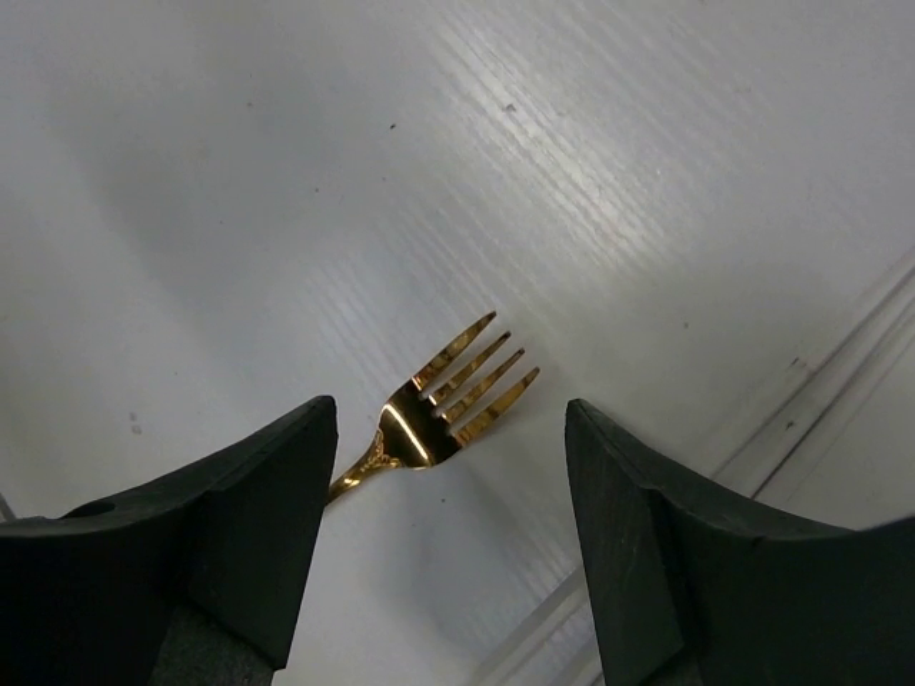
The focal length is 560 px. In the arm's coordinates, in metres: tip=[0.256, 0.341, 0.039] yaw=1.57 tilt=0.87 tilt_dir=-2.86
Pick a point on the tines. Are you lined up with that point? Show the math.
Tines: pixel (446, 408)
Spot straight below the gripper: (472, 399)
Offset right in the picture ≈ -0.009 m
Offset up in the picture ≈ -0.004 m
Picture right, in the arm's axes = (cos(yaw), sin(yaw)) = (cos(1.57), sin(1.57)) = (0.001, 1.000)
Picture up, in the arm's axes = (-sin(yaw), cos(yaw)) = (-1.000, 0.001)
Move = offset right × picture right + offset up × picture up = -0.009 × (0.001, 1.000) + (-0.004) × (-1.000, 0.001) = (0.004, -0.009) m
Goal = tip + move = (0.256, 0.341) + (0.004, -0.009) = (0.260, 0.332) m
Length of the move = √(0.004² + (-0.009)²) = 0.010 m
Lined up (within 0.02 m)? 0.010 < 0.02, so yes
